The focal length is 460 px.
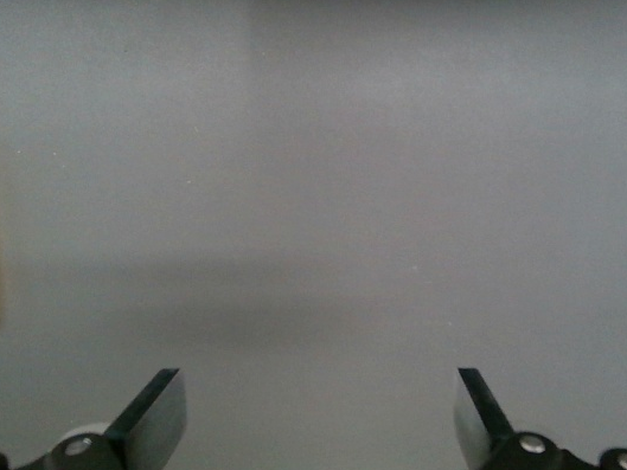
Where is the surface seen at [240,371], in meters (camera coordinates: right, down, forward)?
(-0.094, 0.176, 0.604)

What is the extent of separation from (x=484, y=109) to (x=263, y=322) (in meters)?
0.37

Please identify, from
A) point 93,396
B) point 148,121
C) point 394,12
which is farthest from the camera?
point 93,396

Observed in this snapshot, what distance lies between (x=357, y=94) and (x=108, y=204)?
1.077 ft

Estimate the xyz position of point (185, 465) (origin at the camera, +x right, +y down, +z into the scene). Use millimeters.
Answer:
(-173, 313, 637)

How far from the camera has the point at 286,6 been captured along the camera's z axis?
511mm

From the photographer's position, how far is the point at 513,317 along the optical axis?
56.6 centimetres

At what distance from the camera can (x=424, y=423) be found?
60.3cm

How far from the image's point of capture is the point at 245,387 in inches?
23.94

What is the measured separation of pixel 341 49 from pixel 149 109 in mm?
235

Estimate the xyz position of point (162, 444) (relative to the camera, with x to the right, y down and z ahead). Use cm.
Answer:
(-4.4, 6.2, 13.9)

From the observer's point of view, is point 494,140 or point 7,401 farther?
point 7,401

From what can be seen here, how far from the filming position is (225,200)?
0.56m

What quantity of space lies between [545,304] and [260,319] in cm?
36.0

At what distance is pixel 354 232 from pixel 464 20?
27.3 cm

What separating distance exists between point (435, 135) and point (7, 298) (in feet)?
1.88

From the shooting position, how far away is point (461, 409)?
138 mm

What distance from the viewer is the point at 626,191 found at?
0.53m

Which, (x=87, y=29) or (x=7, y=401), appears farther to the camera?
(x=7, y=401)

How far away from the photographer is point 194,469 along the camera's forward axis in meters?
0.64

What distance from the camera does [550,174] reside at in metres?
0.53

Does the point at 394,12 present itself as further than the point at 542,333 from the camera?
No

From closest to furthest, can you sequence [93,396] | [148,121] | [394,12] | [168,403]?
[168,403], [394,12], [148,121], [93,396]
